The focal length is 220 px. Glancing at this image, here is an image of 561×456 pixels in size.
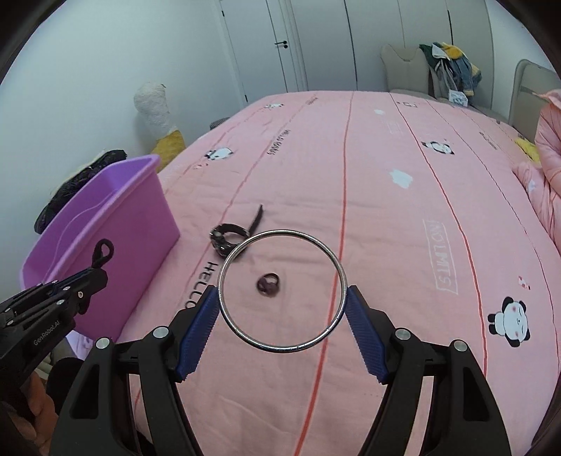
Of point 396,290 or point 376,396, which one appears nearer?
point 376,396

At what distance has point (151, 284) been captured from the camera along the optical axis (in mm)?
360

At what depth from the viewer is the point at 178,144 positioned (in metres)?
1.538

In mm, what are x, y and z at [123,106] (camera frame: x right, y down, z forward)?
(-1376, -1151, 1218)

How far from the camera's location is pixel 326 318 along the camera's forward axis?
276 mm

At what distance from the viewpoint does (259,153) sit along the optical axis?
64.0 centimetres

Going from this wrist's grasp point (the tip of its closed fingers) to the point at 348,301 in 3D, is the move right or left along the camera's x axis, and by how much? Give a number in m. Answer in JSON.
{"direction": "right", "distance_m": 0.035}

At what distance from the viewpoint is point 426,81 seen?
3.786 feet

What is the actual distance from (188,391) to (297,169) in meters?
0.529

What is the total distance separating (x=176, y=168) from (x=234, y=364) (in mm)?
674

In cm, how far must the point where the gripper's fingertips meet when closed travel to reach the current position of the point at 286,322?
17.2

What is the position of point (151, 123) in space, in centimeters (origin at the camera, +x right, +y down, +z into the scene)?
(-106.1, -94.5, 133.0)

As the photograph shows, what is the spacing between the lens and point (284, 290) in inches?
12.52

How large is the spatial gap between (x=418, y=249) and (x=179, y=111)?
2491 mm

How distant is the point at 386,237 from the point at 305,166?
0.297 metres

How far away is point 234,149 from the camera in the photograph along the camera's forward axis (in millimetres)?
694

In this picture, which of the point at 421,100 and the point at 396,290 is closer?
the point at 396,290

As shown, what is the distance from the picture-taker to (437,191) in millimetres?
403

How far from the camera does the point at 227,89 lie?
2438 millimetres

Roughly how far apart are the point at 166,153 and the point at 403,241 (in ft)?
5.732

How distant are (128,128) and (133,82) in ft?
1.527

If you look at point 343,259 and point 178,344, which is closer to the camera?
point 178,344

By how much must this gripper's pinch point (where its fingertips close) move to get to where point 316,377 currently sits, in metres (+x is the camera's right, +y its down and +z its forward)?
(0.041, 0.132, 0.093)

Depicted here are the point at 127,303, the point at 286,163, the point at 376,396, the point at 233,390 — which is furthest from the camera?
the point at 286,163

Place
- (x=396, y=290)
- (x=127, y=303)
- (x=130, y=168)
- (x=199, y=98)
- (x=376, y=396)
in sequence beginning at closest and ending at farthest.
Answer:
(x=376, y=396) → (x=396, y=290) → (x=127, y=303) → (x=130, y=168) → (x=199, y=98)

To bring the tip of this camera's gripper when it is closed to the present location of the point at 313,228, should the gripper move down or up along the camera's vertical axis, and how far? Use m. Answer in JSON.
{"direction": "up", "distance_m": 0.057}

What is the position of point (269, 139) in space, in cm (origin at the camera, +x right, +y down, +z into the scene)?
(-4.3, -35.3, 70.5)
